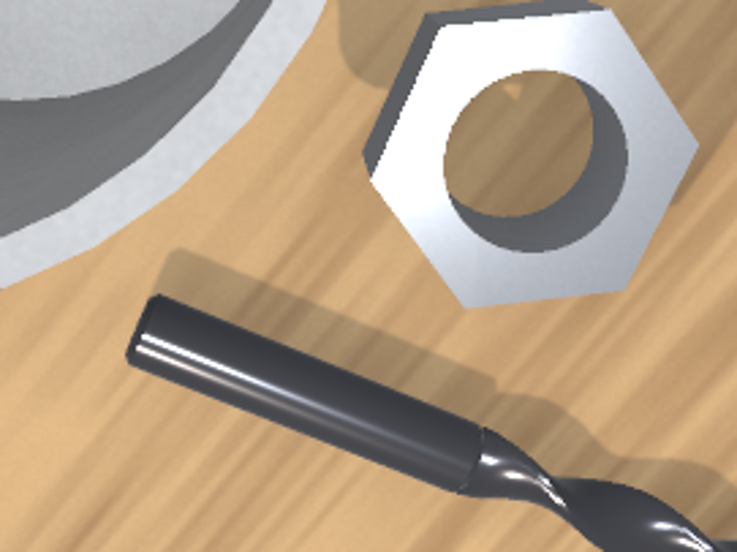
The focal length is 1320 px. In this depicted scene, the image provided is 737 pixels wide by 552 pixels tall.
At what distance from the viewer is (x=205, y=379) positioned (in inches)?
6.28

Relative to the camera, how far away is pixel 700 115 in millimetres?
164

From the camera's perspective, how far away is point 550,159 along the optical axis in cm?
16.4

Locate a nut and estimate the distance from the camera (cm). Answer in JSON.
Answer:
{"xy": [602, 197], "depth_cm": 15.3}

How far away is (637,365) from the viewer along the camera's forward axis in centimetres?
17.3

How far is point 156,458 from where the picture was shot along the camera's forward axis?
0.564 feet
